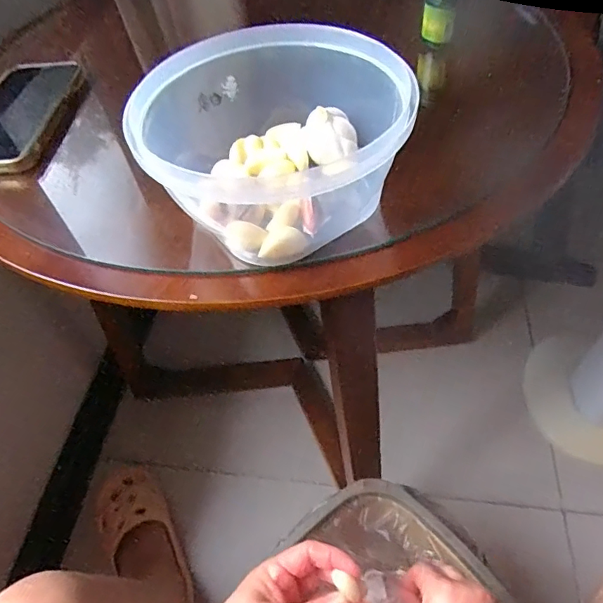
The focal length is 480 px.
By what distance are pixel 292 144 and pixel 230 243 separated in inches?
3.35

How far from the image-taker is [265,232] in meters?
0.283

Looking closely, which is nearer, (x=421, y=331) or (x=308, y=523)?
(x=308, y=523)

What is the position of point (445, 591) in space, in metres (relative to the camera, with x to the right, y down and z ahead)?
(0.098, 0.199, 0.327)

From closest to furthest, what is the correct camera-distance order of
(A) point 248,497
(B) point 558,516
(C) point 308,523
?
1. (C) point 308,523
2. (B) point 558,516
3. (A) point 248,497

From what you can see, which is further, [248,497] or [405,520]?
[248,497]

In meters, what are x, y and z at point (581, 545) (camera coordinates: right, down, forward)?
(0.418, 0.364, 0.712)

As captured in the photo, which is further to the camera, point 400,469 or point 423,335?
point 423,335

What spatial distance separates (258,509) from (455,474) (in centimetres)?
34.1

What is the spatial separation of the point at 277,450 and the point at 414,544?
1.254 ft

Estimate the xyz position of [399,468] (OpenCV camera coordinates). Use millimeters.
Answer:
(167, 285, 815)

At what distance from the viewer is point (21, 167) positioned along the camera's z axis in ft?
1.204

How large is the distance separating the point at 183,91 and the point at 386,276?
0.571 ft

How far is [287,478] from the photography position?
826 mm

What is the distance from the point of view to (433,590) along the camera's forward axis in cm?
33.2

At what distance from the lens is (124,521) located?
2.364ft

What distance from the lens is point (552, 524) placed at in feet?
2.412

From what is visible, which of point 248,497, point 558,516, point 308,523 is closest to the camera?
point 308,523

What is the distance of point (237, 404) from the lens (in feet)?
2.947

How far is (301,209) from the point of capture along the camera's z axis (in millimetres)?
292

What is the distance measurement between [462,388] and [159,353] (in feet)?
1.905

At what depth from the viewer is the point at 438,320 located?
90.5 centimetres

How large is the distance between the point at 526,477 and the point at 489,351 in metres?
0.234
